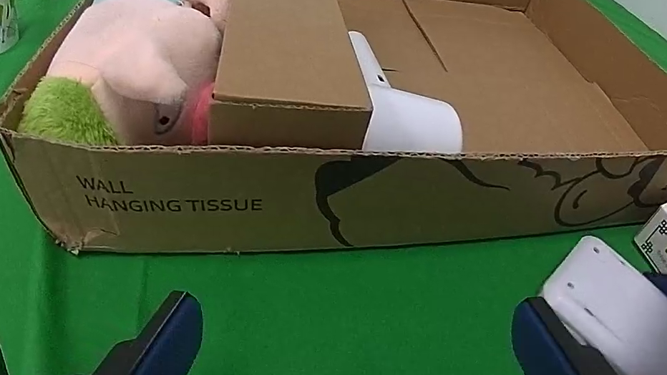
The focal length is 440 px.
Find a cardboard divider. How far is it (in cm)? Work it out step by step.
Pixel: (288, 39)
Edges: (224, 34), (352, 51)
Apparent size = sqrt((352 - 224)^2 + (51 - 34)^2) = 129 px
Real size: about 5.9 cm
Distance from the camera = focal length * real size / apparent size = 440 * 5.9 / 129 = 20.1 cm
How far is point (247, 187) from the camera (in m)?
0.17
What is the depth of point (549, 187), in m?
0.21
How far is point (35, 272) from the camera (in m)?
0.17
